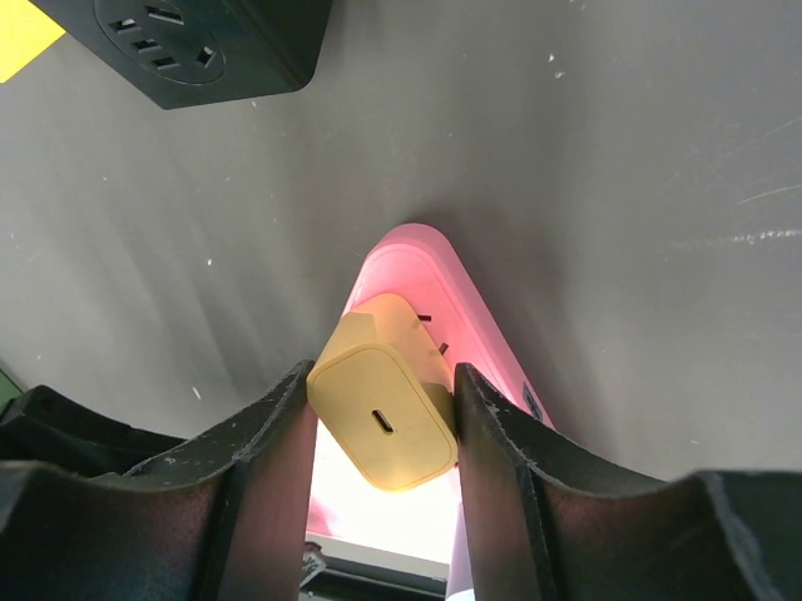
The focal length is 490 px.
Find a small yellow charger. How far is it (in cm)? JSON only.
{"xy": [377, 385], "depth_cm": 12.2}
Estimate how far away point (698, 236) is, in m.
0.148
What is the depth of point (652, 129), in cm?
14.1
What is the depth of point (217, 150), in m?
0.203
